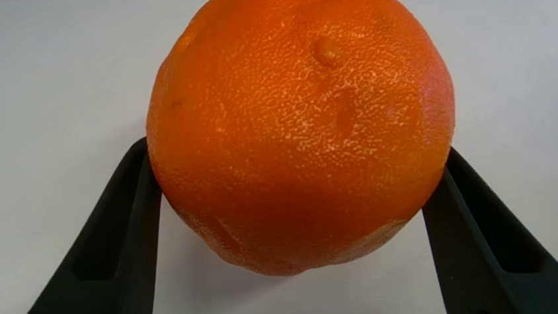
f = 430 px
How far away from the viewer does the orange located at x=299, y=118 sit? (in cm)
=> About 7.3 cm.
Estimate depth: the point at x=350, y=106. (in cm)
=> About 7.4 cm.
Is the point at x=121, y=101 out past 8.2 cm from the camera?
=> Yes.
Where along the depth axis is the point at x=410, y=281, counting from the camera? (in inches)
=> About 6.5 in.
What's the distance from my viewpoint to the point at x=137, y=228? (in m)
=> About 0.086 m.
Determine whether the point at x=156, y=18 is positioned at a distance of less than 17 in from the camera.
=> Yes.
